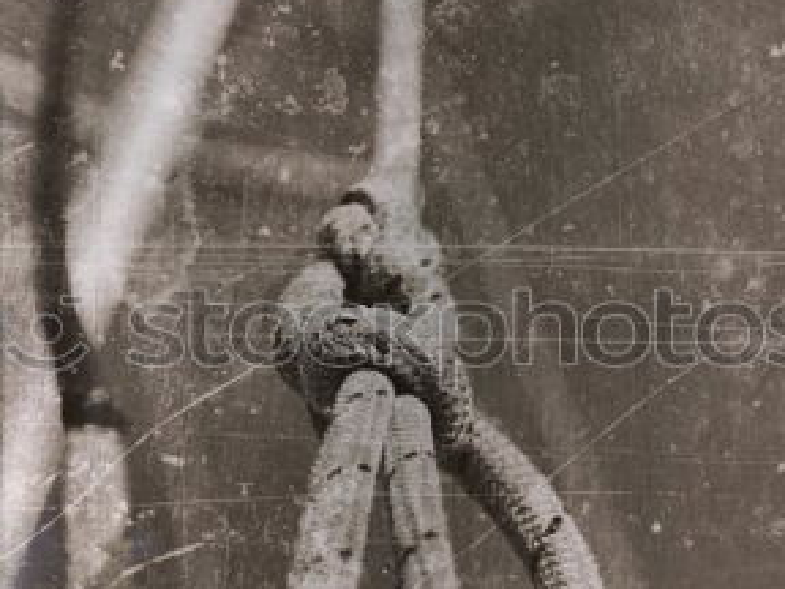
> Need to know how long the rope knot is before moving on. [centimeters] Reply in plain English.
Approximately 5.6 cm.
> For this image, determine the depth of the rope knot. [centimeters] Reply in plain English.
Somewhere near 46.6 cm.
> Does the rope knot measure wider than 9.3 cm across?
no
